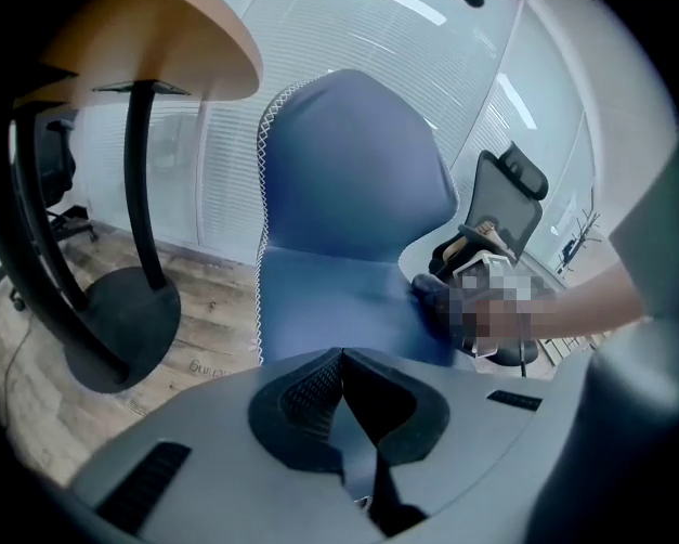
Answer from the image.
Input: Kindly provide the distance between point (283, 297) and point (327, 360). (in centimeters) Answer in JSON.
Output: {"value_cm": 16.2}
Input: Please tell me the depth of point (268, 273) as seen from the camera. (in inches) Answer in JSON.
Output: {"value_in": 9.9}
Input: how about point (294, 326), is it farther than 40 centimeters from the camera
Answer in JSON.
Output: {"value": false}
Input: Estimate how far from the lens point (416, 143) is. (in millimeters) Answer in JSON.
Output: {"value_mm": 280}
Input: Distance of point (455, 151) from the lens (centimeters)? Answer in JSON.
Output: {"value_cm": 54.0}
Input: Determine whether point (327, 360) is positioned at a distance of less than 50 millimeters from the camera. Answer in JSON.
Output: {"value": false}
